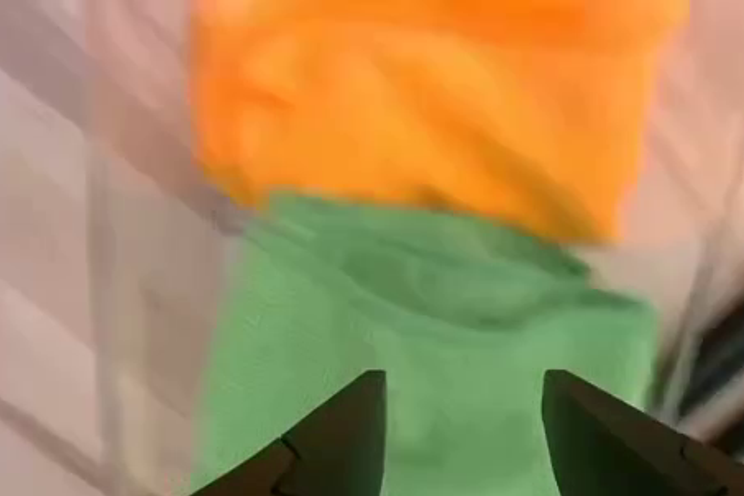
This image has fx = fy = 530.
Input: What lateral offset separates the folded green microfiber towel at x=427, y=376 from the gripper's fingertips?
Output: Roughly 0.9 cm left for the folded green microfiber towel at x=427, y=376.
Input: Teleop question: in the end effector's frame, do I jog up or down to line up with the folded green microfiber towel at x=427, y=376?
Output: To aim directly at the folded green microfiber towel at x=427, y=376, the end effector must shift, in its own frame, down.
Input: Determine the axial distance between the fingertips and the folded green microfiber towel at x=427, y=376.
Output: 11.5 cm or so.
